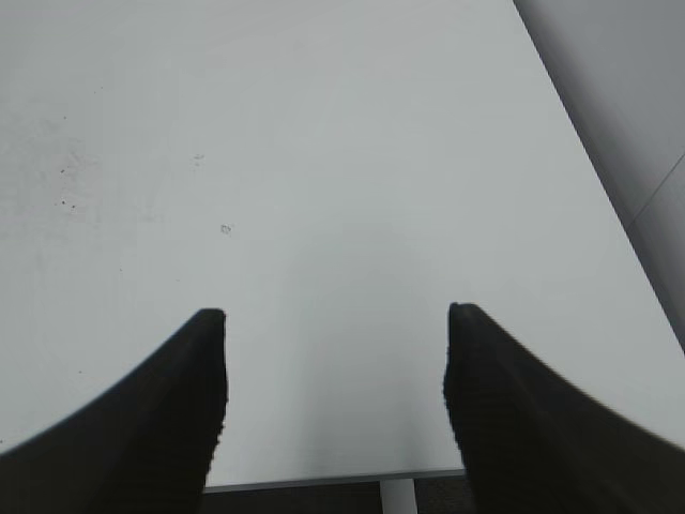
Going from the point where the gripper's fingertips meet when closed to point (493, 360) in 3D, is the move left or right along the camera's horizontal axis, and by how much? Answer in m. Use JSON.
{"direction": "right", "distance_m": 0.027}

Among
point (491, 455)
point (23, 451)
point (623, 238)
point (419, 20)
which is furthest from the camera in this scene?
point (419, 20)

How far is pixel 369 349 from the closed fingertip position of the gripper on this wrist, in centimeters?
23.6

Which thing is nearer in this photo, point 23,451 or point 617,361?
point 23,451

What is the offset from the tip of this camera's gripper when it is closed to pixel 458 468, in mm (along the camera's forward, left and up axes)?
(186, -67, -109)

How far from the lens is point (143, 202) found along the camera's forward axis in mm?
420

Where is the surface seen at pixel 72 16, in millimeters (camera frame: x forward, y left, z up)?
(566, 291, 236)

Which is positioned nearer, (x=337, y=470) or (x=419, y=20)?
(x=337, y=470)

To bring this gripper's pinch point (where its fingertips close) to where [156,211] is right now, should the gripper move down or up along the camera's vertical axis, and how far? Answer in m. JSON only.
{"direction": "up", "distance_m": 0.046}

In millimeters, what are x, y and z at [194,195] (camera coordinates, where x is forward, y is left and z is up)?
(426, 122, 34)

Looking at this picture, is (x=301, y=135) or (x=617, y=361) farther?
(x=301, y=135)

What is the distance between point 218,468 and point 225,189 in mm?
216

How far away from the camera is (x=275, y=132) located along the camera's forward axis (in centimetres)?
47.3

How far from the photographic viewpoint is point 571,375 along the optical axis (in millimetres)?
345

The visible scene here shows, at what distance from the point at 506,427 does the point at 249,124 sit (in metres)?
0.430

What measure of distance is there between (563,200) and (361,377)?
22.8cm

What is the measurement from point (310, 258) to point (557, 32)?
401mm

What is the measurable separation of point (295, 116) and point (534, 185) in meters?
0.220

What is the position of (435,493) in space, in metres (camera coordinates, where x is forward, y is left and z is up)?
(0.324, -0.055, -0.156)

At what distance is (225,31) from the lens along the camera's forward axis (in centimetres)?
56.0

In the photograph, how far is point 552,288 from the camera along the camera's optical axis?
15.11 inches

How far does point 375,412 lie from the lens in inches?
12.84

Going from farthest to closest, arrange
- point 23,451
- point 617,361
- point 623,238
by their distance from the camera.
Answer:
point 623,238
point 617,361
point 23,451

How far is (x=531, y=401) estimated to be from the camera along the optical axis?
8.0 centimetres

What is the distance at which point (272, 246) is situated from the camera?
0.398 meters

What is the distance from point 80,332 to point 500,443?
333 millimetres

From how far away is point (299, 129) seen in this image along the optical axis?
18.73 inches
